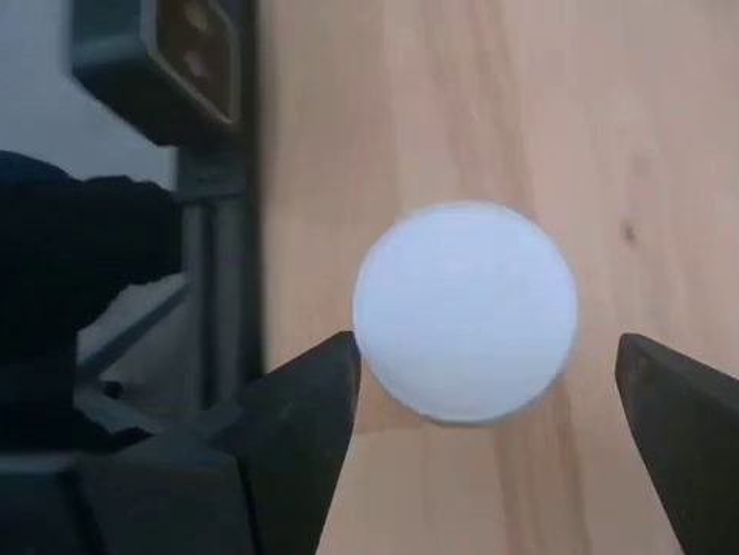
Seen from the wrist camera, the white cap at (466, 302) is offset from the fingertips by 0.006 m to the left.
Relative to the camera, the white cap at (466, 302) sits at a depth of 0.103 m.
